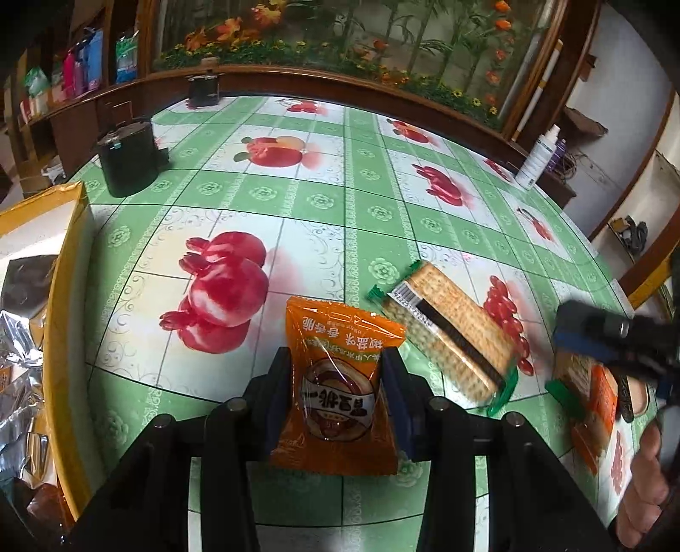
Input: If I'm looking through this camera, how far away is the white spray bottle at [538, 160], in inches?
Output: 15.1
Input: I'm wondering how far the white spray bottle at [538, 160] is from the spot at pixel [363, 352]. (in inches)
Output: 22.6
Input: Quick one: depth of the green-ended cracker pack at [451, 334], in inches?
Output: 5.4
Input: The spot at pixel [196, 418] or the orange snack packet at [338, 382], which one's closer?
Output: spot at pixel [196, 418]
